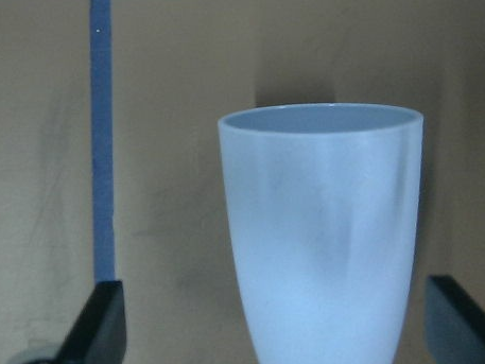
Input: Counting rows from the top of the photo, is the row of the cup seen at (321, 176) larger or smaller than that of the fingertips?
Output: The row number is smaller for the cup seen at (321, 176).
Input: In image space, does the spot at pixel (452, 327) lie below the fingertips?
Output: Yes.
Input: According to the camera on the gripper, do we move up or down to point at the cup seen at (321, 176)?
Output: It has to go up to point at the cup.
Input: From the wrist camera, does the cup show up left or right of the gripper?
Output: For the cup, it's right.
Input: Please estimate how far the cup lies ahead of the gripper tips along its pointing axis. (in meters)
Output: 0.008 meters more.
